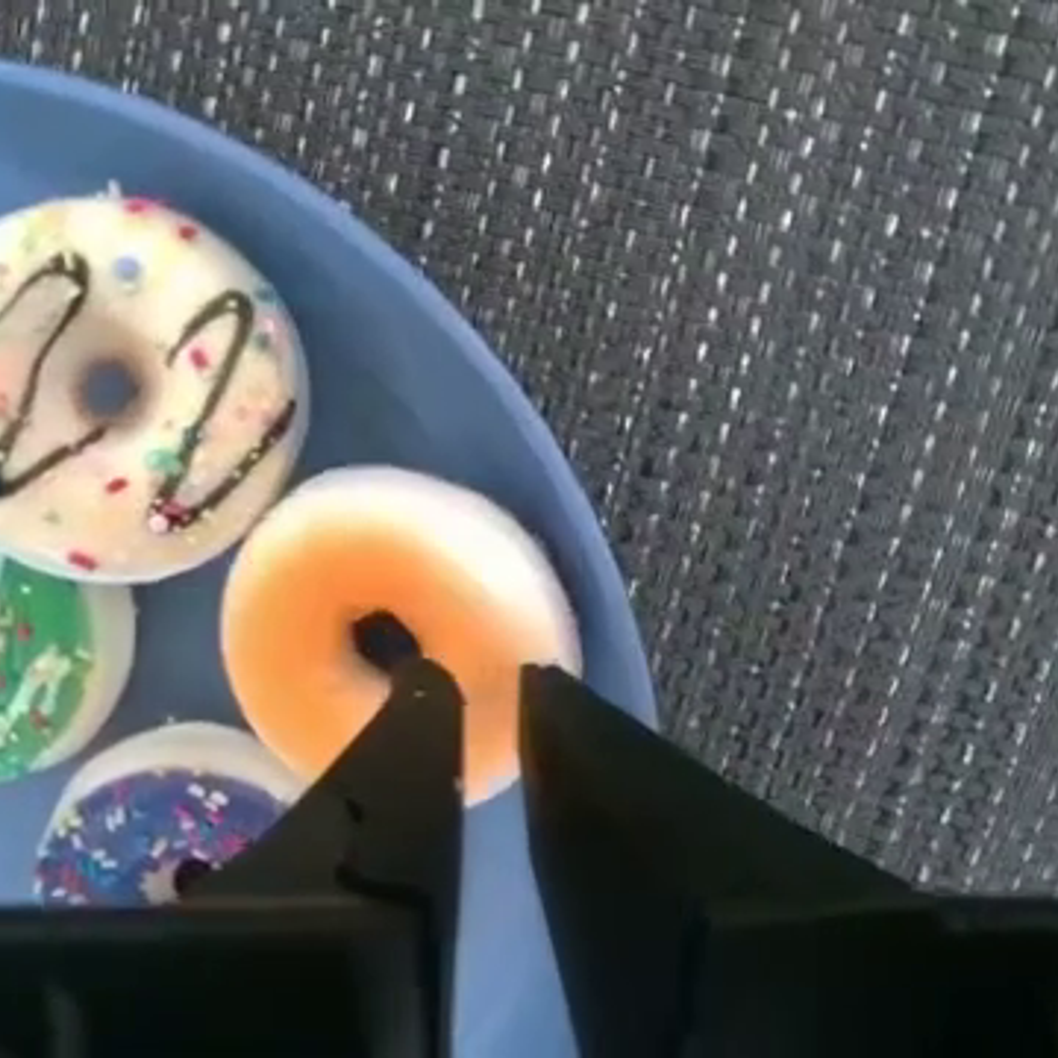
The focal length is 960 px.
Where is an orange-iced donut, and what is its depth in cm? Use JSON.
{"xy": [333, 601], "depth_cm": 11.6}
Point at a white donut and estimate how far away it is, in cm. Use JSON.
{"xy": [107, 383], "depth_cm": 11.5}
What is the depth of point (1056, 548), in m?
0.14
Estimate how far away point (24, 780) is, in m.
0.14
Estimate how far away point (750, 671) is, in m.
0.14
